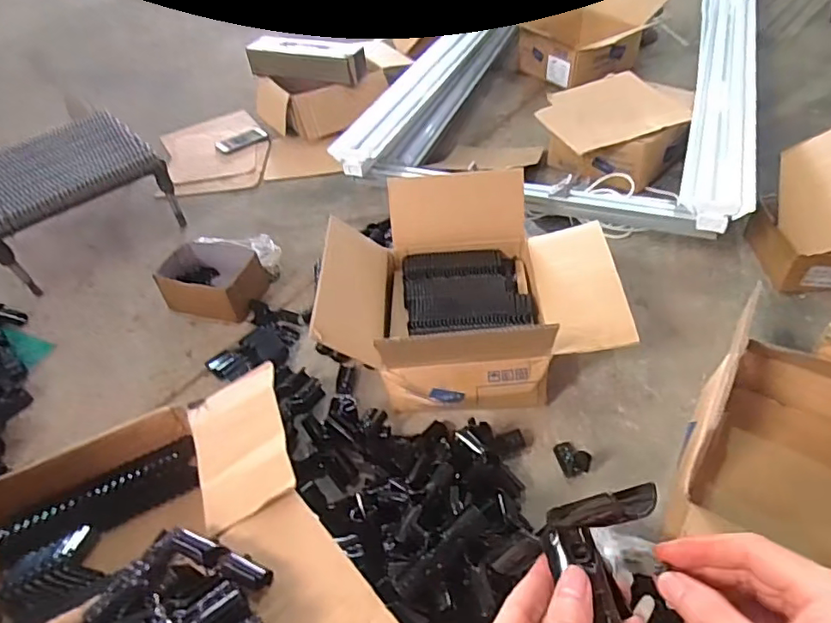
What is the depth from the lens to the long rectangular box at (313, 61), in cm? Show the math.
Opposite edges: (246, 56), (366, 66)
Physical size parallel to the image plane ≈ 37.5 cm
Size in pixels = sqrt((366 - 246)^2 + (66 - 56)^2) = 120 px
Focal length ≈ 550 px
Distance = focal length * physical size / size in pixels = 550 * 37.5 / 120 = 171.9 cm
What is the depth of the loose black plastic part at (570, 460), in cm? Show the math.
Opposite edges: (564, 441), (579, 475)
Physical size parallel to the image plane ≈ 5.9 cm
Size in pixels = sqrt((579 - 564)^2 + (475 - 441)^2) = 37 px
Distance = focal length * physical size / size in pixels = 550 * 5.9 / 37 = 87.7 cm
